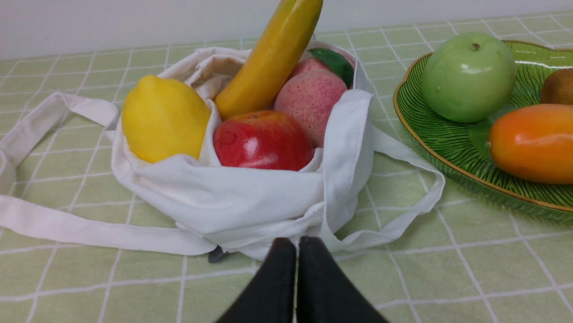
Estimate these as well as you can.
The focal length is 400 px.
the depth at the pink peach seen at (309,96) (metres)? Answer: roughly 0.293 metres
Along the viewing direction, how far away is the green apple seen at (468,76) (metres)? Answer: roughly 0.340 metres
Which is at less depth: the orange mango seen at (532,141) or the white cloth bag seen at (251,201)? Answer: the white cloth bag
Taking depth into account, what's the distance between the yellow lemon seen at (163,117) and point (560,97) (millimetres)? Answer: roughly 337 millimetres
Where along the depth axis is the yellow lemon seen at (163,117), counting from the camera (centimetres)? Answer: roughly 27.1 centimetres
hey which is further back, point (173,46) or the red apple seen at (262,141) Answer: point (173,46)
